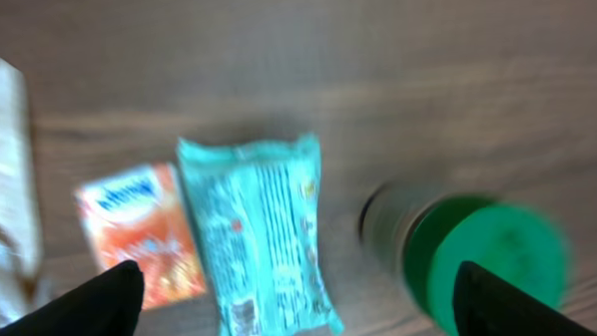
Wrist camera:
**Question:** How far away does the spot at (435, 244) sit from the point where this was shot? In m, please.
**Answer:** Roughly 0.14 m.

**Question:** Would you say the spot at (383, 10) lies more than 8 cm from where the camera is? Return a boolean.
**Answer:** True

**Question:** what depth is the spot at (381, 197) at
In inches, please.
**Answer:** Around 8 in.

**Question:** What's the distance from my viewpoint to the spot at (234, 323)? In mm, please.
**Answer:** I'd estimate 188 mm.

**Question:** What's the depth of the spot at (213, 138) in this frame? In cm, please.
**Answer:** Roughly 20 cm.

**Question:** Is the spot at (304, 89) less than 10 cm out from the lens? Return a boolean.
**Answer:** False

